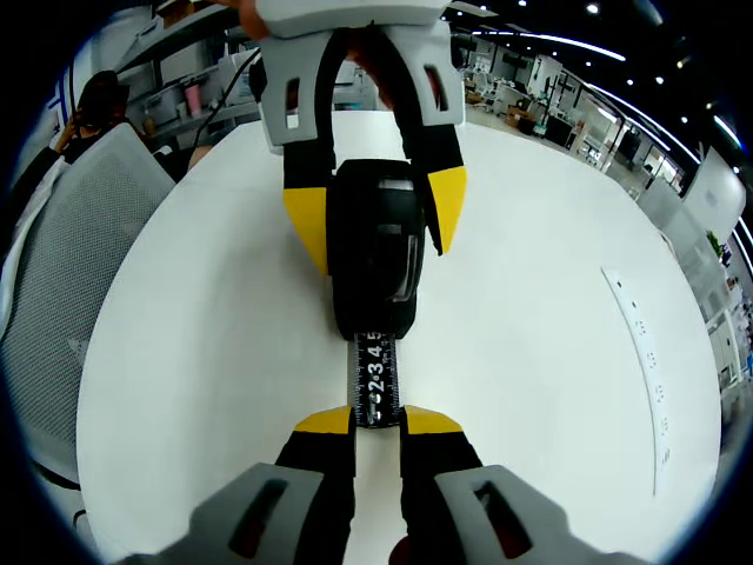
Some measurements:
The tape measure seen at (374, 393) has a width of 0.9 in.
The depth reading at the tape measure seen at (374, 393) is 4.7 in.
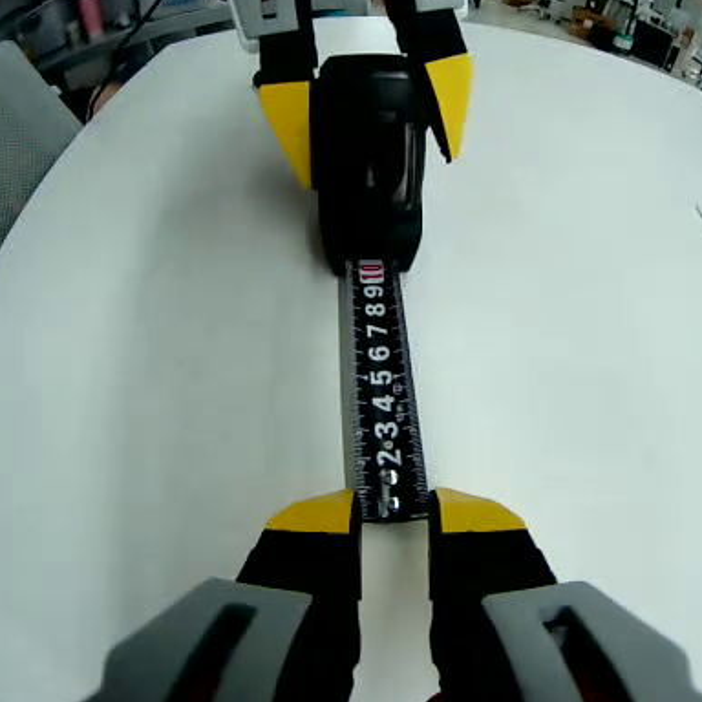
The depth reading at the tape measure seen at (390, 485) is 4.6 in.
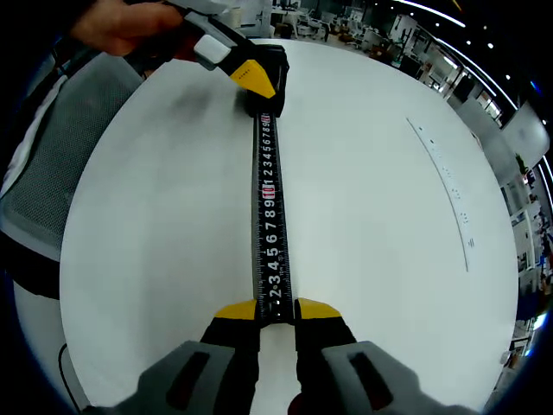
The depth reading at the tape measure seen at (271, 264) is 4.7 in.
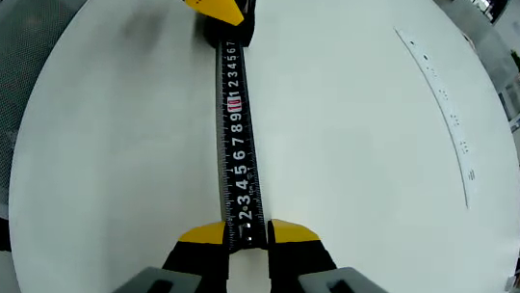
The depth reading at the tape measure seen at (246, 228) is 4.2 in.
